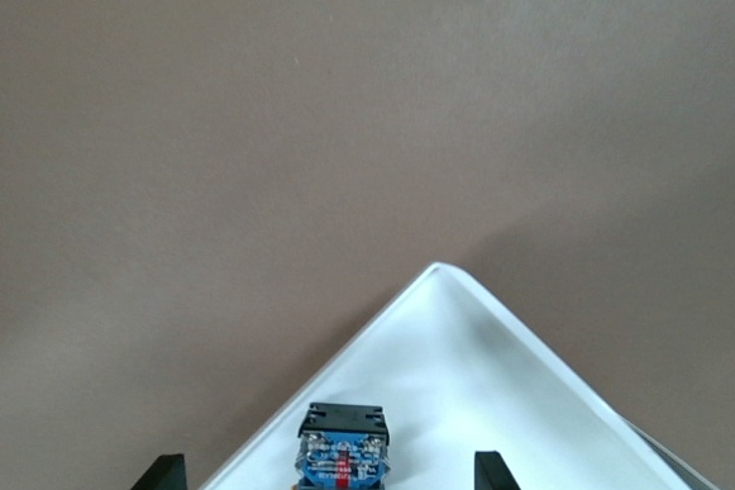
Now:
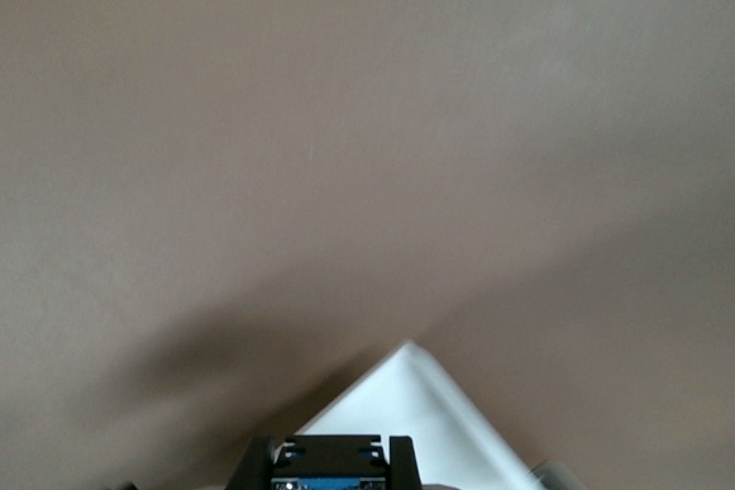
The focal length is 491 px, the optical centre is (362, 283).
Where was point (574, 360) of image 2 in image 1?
[627, 283]
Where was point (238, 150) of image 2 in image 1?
[210, 60]
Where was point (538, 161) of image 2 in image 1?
[567, 44]
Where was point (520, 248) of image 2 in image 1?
[553, 153]
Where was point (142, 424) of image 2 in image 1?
[127, 396]
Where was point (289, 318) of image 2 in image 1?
[286, 257]
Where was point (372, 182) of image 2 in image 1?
[371, 87]
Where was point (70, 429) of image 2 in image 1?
[46, 408]
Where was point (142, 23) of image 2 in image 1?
out of view
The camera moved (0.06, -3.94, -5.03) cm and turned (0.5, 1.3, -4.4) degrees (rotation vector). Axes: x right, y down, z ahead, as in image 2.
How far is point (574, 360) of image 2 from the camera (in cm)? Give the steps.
In image 1: (627, 283)
Lens distortion: small
With the camera's turn undone = (627, 283) rotated by (-0.5, -1.3, 4.4) degrees = (612, 307)
Disparity in y = 307 − 360 = -53 px
Pixels from centre = 307 − 283 = 24 px
Depth = (focal length × move down − pixels from centre × move ahead) / disparity = (491 × (-3.94) − 24 × (-5.03)) / (-53) = (-1934.54 − (-120.72)) / (-53) = -1813.82 / (-53) = 34.2 cm
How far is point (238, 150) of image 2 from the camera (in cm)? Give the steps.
In image 1: (210, 60)
Lens distortion: small
With the camera's turn undone = (210, 60) rotated by (-0.5, -1.3, 4.4) degrees = (216, 52)
Disparity in y = 52 − 150 = -98 px
Pixels from centre = 52 − 283 = -231 px
Depth = (focal length × move down − pixels from centre × move ahead) / disparity = (491 × (-3.94) − (-231) × (-5.03)) / (-98) = (-1934.54 − 1161.93) / (-98) = -3096.47 / (-98) = 31.6 cm
